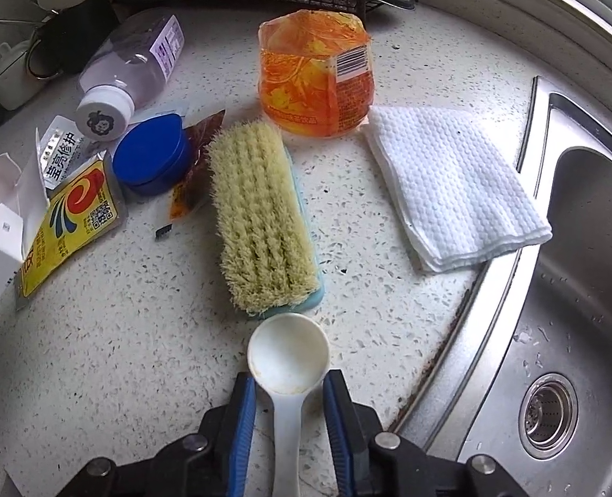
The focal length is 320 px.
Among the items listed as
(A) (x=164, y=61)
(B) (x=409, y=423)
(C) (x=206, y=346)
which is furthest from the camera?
(A) (x=164, y=61)

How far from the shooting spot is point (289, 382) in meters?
0.11

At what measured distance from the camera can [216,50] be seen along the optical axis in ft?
0.75

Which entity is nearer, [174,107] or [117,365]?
[117,365]

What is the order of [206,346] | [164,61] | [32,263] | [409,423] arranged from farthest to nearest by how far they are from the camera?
[164,61], [32,263], [206,346], [409,423]

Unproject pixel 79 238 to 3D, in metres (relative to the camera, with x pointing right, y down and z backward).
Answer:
(-0.127, -0.011, -0.148)

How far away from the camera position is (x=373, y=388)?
11.5 centimetres

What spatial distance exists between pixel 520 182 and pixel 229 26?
279 millimetres

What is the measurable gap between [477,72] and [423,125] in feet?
0.39

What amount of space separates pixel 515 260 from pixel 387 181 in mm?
74

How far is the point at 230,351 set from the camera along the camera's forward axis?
124 millimetres

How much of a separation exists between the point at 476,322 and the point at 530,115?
0.17m

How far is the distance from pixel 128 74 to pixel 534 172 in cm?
26.2

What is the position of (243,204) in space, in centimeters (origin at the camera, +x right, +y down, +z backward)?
(-2.5, -1.8, -12.5)

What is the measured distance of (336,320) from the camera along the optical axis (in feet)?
0.42

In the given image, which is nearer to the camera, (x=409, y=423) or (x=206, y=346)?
(x=409, y=423)

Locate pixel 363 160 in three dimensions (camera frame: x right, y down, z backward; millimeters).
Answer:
(30, -47, -163)

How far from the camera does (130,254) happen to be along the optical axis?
14.8 centimetres

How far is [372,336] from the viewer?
0.12m

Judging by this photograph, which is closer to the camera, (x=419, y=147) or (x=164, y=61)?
(x=419, y=147)

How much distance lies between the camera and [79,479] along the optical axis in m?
0.04

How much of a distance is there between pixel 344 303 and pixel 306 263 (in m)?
0.03

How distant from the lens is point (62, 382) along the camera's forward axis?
119 mm
